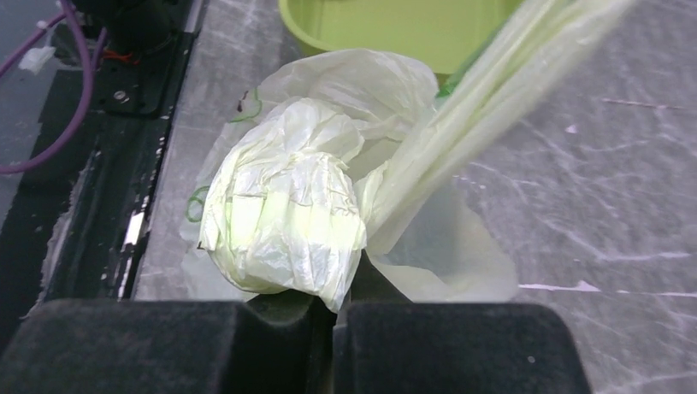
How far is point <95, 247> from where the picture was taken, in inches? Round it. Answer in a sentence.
Point <95, 247> sits about 13 inches away.
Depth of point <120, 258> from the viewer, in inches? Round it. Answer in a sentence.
I'd estimate 13 inches.
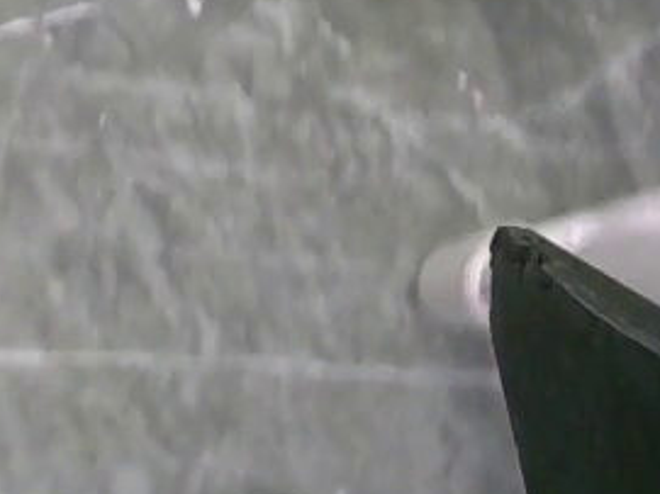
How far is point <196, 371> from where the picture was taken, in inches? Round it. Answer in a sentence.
Point <196, 371> sits about 16 inches away.
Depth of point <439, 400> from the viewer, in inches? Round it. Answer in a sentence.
I'd estimate 18 inches.
